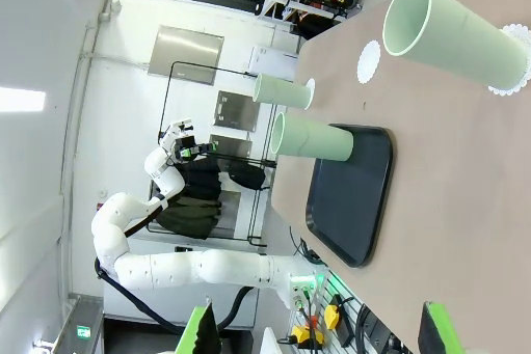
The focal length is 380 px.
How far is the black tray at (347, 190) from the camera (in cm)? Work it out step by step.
Actual size ≈ 26.5 cm
Edge pixels: (335, 252), (361, 126)
Size in pixels = √((361 - 335)² + (252 - 126)²) = 129 px
Distance = focal length · actual size / size in pixels = 380 · 26.5 / 129 = 78.1 cm
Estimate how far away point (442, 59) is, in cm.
34.7
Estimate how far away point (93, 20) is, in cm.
351.6
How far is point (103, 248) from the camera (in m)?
1.030
